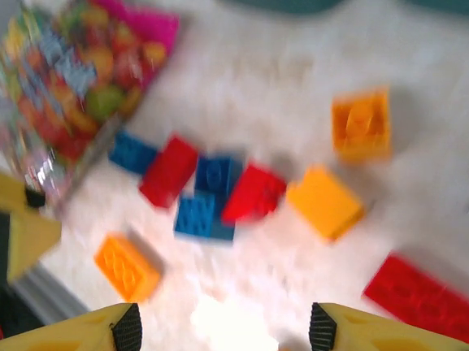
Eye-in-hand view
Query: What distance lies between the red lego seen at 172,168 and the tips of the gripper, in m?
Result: Something like 0.198 meters.
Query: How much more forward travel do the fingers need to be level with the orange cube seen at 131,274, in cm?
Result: 15.0 centimeters more.
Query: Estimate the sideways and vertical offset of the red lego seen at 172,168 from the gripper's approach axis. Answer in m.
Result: Aligning the claw with the red lego seen at 172,168 in the gripper's frame takes 0.044 meters to the left and 0.024 meters down.
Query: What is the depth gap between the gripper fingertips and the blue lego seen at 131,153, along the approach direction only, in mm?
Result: Approx. 200 millimeters.
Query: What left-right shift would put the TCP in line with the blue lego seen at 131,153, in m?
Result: Best guess: 0.081 meters to the left.
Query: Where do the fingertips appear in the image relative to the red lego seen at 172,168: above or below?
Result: In the image, the fingertips are below the red lego seen at 172,168.
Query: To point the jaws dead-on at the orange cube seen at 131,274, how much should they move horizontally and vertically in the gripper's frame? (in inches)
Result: It's 3.1 inches to the left and 4.1 inches down in the gripper's frame.
